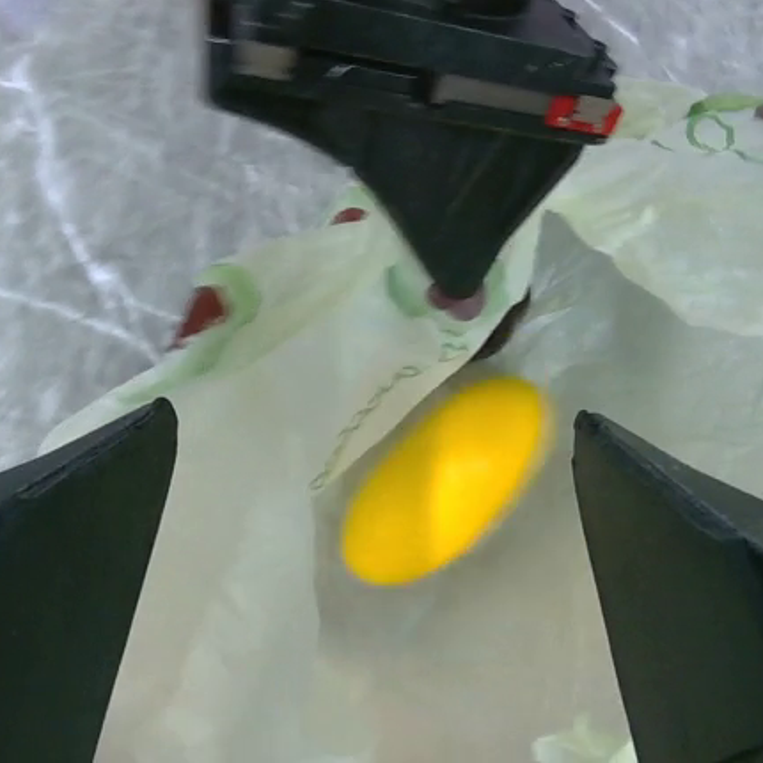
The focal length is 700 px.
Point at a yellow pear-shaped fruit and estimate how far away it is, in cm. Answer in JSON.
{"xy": [464, 465], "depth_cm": 31.3}
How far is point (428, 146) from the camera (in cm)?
18.7
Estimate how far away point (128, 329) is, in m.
0.392
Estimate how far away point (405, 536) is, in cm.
31.9
